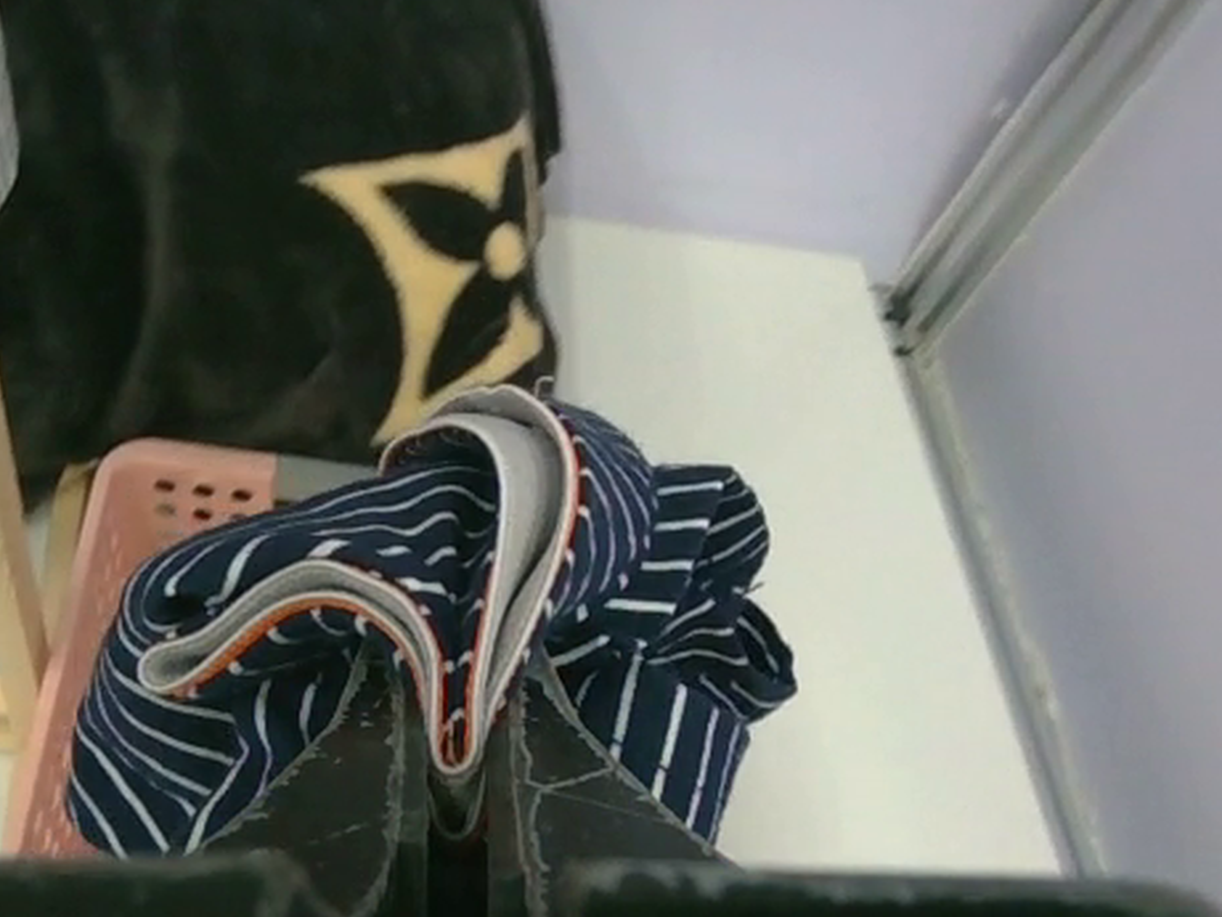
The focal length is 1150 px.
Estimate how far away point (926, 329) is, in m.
0.73
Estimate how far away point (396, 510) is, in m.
0.14
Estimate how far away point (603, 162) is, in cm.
67.5
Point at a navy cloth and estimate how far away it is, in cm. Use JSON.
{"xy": [287, 592], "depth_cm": 13.2}
